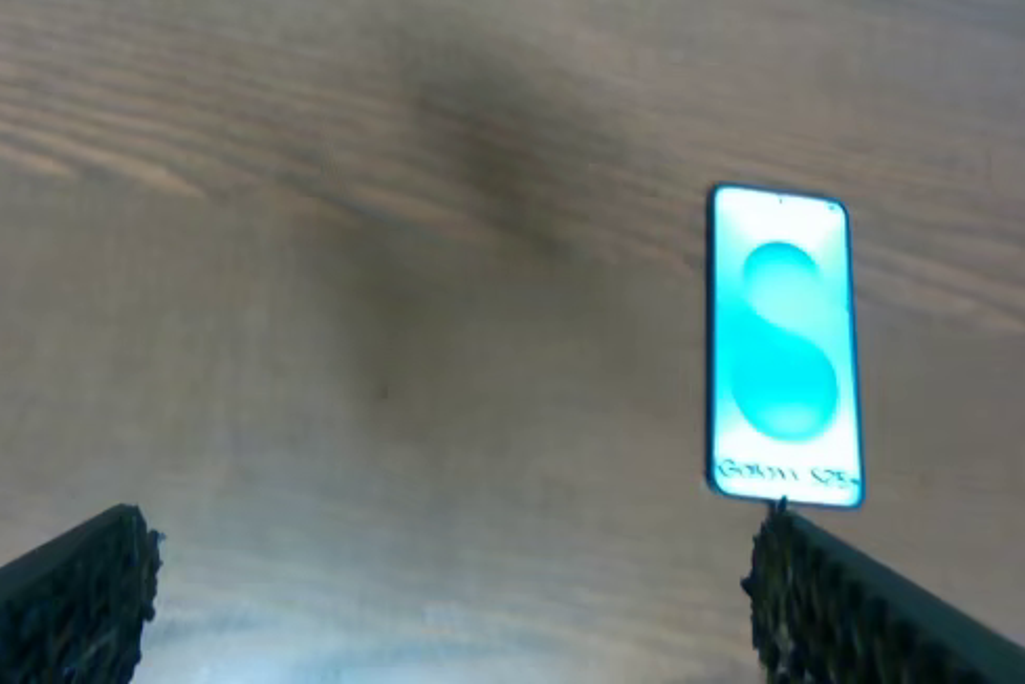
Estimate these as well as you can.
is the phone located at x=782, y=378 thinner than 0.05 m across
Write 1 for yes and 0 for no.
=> 0
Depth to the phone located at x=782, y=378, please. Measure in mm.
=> 331
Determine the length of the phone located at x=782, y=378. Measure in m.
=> 0.153
